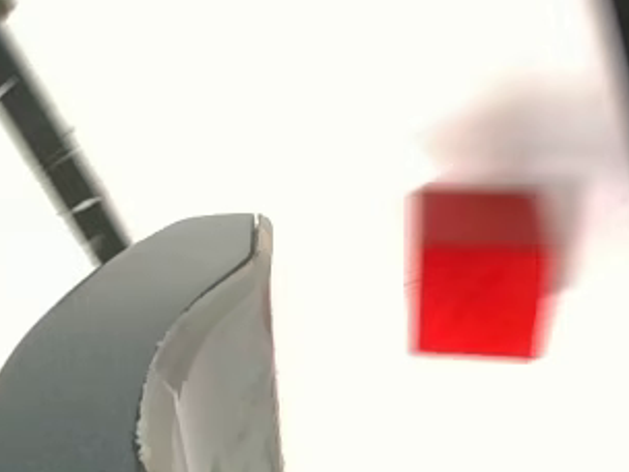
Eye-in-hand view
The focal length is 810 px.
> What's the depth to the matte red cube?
23.4 centimeters
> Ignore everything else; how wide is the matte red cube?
3.7 centimeters
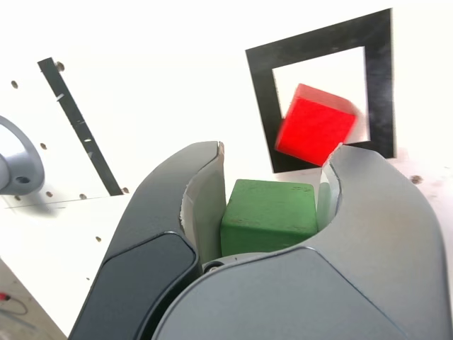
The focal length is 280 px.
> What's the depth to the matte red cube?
17.7 centimeters
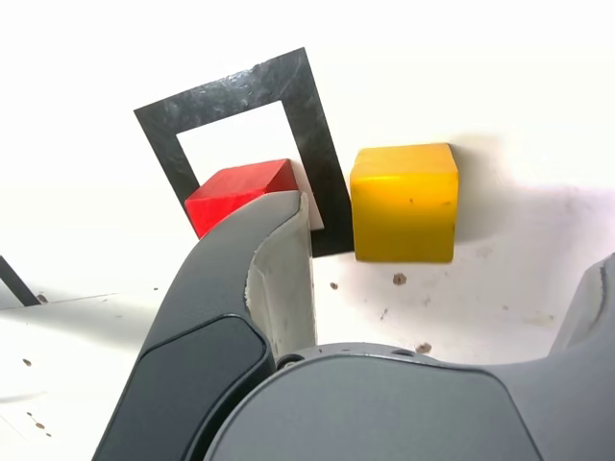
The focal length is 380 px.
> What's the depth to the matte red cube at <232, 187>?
16.9 centimeters
